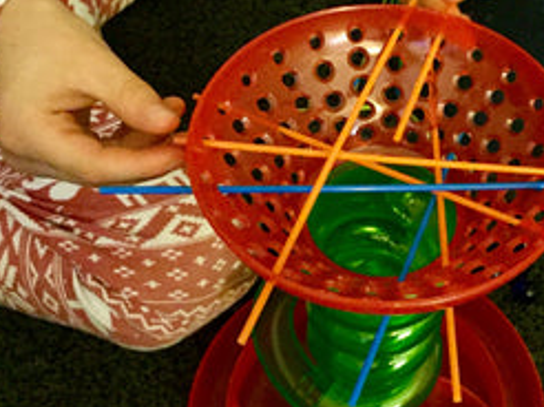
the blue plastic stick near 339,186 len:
16.4 cm
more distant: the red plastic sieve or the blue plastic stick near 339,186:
the red plastic sieve
